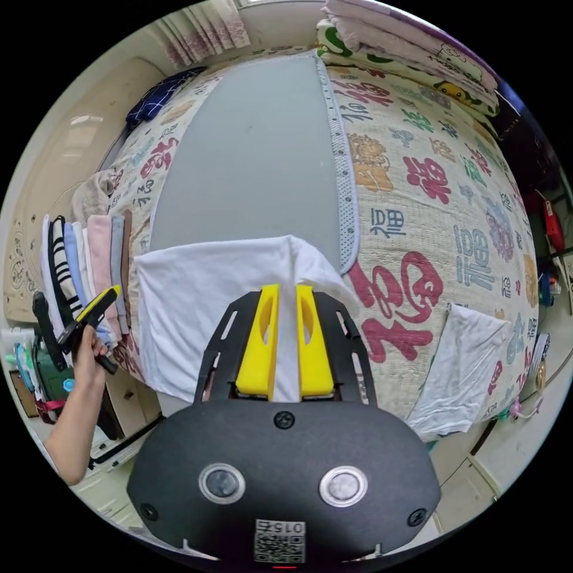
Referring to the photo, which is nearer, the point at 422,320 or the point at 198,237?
the point at 422,320

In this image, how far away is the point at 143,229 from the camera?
430mm

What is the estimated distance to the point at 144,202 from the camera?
17.20 inches

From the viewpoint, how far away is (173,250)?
0.363 meters

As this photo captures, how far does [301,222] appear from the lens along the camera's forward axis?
319 mm

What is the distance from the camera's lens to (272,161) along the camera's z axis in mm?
326

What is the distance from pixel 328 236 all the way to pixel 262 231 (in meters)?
0.134

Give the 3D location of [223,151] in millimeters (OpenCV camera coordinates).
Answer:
(-171, -387, 352)

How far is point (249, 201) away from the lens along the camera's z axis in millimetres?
334

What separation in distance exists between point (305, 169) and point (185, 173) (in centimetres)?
34.5

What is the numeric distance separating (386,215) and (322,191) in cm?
15.0

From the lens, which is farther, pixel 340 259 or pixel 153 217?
pixel 153 217

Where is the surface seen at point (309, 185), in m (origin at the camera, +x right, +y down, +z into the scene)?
(0.053, -0.225, 0.317)

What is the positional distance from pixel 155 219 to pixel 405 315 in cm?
69.5

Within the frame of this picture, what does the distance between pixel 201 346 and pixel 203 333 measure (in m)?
0.033

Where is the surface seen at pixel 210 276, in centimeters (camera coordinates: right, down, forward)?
(-16.3, -3.2, 34.7)

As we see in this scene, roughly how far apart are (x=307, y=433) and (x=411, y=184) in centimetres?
49.8

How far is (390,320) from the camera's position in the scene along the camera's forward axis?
1.003ft

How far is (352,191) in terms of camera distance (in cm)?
30.9

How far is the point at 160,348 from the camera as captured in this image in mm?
377

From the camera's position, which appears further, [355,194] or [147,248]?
[147,248]
